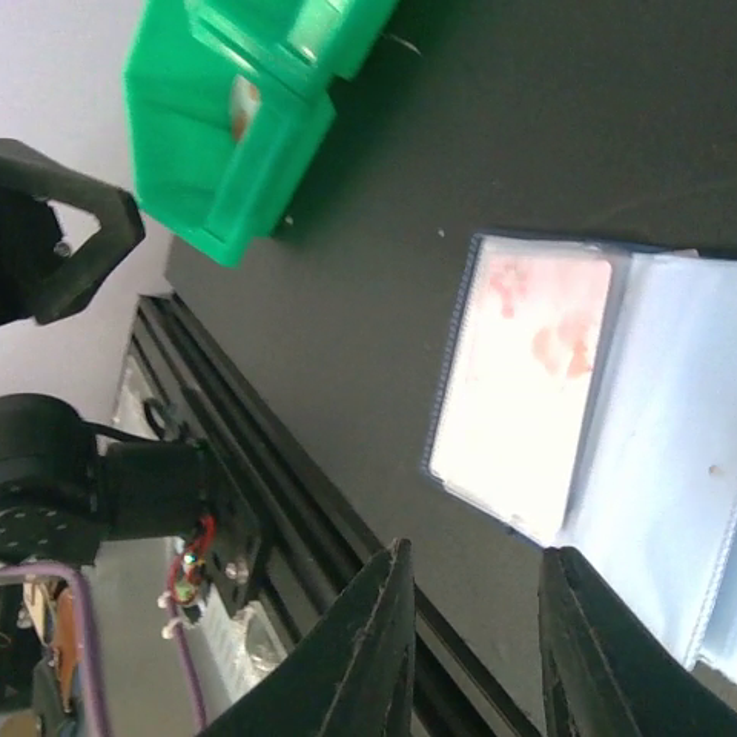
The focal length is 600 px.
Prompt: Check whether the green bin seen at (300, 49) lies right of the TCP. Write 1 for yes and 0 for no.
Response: 0

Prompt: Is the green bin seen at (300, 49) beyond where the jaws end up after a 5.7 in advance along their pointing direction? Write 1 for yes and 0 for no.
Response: 1

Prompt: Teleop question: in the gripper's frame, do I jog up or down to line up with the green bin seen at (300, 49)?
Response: up

